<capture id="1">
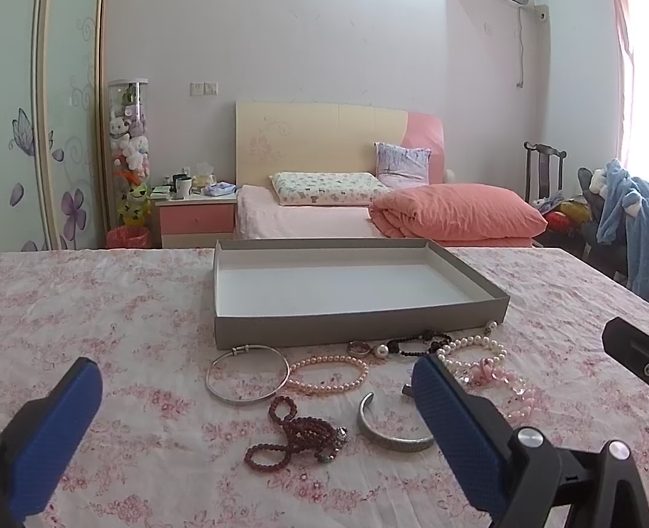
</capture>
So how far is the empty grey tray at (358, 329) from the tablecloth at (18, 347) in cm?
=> Around 33.7 cm
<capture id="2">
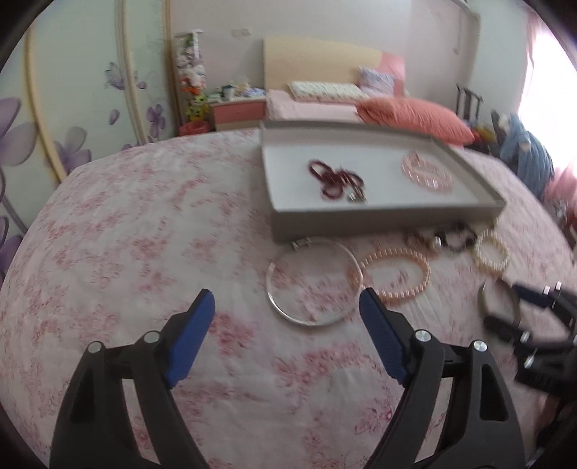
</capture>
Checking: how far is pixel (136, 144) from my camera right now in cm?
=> Around 112.9 cm
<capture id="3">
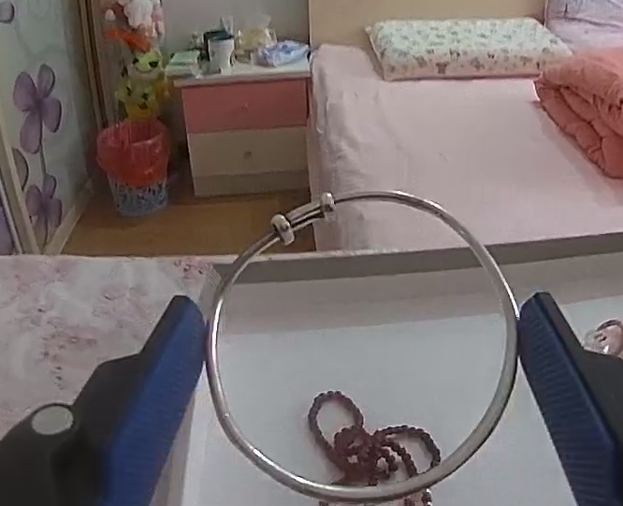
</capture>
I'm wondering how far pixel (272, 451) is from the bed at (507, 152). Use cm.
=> Around 115.7 cm
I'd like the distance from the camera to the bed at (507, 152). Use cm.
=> Around 126.6 cm
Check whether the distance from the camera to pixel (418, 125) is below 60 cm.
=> No
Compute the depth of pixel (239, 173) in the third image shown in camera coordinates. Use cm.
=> Around 203.9 cm
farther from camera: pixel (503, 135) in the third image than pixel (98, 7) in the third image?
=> No
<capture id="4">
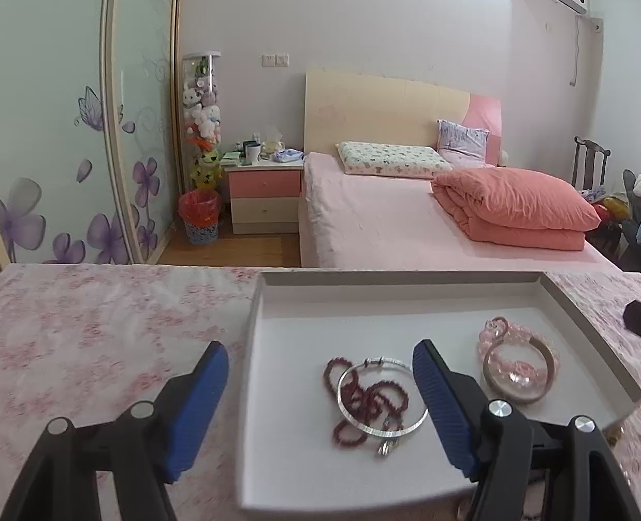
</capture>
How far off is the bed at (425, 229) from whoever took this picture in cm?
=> Around 120.6 cm
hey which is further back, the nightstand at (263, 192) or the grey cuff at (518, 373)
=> The nightstand
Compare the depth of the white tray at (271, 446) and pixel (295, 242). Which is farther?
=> Pixel (295, 242)
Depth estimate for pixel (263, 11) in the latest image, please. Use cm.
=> Around 159.3 cm
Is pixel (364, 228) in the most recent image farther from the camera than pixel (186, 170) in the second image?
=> Yes
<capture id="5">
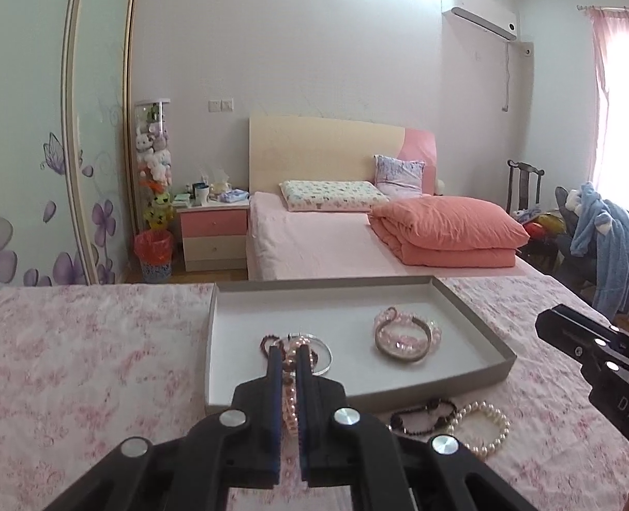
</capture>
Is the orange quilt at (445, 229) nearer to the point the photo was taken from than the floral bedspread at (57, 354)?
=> No
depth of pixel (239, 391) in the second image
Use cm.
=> Around 10.4 cm
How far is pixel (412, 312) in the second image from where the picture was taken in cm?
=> Around 13.9 cm
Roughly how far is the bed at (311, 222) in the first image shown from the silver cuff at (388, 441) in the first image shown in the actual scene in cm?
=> Around 157.2 cm
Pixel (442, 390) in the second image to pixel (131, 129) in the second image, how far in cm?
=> Around 164.6 cm
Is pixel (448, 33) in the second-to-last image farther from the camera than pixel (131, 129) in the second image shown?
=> Yes
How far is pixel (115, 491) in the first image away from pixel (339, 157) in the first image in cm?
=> Around 240.8 cm
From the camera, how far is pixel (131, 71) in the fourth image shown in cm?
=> Around 118.1 cm
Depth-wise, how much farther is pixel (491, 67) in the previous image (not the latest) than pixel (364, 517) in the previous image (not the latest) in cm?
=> Around 171.4 cm
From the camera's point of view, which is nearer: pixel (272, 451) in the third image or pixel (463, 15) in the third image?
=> Pixel (272, 451) in the third image
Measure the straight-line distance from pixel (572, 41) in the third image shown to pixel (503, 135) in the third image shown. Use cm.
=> Around 80.0 cm
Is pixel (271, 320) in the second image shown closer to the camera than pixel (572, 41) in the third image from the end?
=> Yes
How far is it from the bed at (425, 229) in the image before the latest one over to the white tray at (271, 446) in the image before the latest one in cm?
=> Around 114.9 cm
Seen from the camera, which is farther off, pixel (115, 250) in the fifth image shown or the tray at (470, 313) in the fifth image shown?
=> Pixel (115, 250) in the fifth image shown
